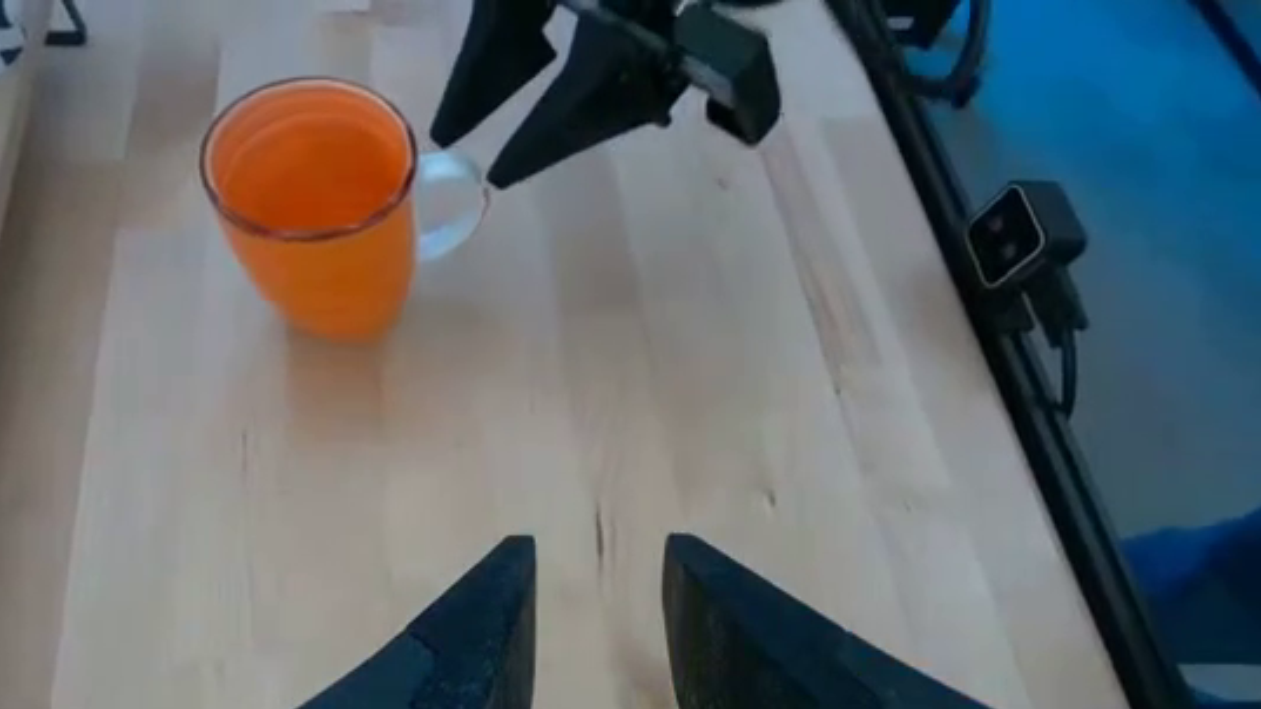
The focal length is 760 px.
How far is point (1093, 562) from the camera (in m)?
0.368
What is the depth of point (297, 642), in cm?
32.6
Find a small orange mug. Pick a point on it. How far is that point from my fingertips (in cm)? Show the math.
Where the fingertips would meet: pixel (596, 563), depth ≈ 11.0 cm
Small orange mug: pixel (313, 163), depth ≈ 34.8 cm
Forward = object depth - fingertip depth = 34.8 - 11.0 = 23.8 cm
Right of the fingertips ≈ -10.8 cm
Down from the fingertips ≈ -14.2 cm
Straight-line distance = sqrt(forward^2 + right^2 + down^2) = sqrt(23.8^2 + (-10.8)^2 + (-14.2)^2) = 29.7 cm
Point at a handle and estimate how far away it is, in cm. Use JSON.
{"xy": [449, 165], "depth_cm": 37.7}
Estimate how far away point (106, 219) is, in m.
0.412
